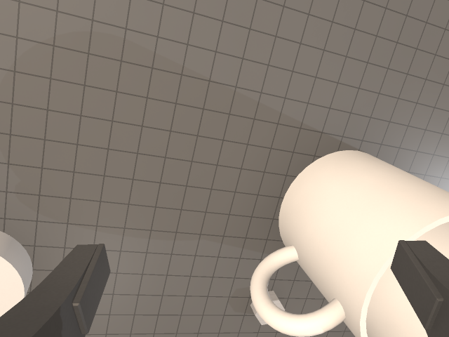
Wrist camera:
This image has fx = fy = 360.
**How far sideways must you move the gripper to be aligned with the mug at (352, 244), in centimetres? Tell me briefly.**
Should be 5.0 centimetres to the right.

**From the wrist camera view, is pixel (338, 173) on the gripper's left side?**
No

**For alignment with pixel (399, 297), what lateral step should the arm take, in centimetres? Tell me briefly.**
About 9.7 centimetres to the right, I think.

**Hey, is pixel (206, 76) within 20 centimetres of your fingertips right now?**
Yes

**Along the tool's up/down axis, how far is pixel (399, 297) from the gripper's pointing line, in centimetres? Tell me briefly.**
Should be 8.4 centimetres down.

